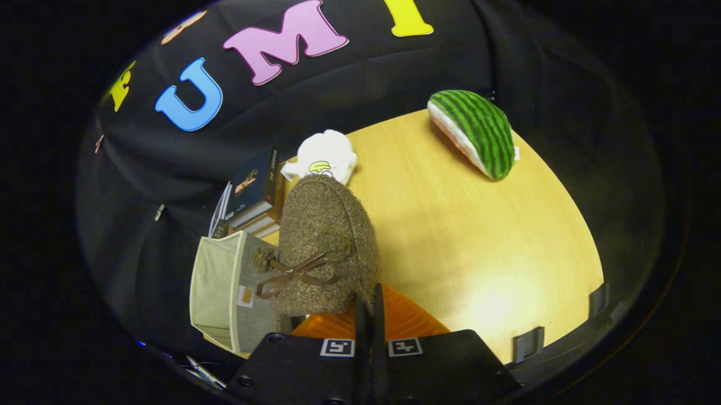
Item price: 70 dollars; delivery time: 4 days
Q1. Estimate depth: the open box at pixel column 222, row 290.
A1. 14.1 inches

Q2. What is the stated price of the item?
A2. 70 dollars

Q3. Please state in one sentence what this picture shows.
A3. The picture shows a black gripper above a light wooden table that holds a brownish-grey fuzzy item with a bow, a watermelon-patterned plush object, a white plush object, books and a fabric bin.

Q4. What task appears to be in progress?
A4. Handling objects on a table with a gripper

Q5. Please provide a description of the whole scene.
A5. A light wooden table stands before a black cloth backdrop decorated with colourful letters. On and around the table are a brownish-grey fuzzy item with a bow, a white plush object, a watermelon-patterned plush object, several books, a pale fabric bin and something orange. The black jaws of a gripper, bearing square black-and-white markers, are visible at the bottom of the view.

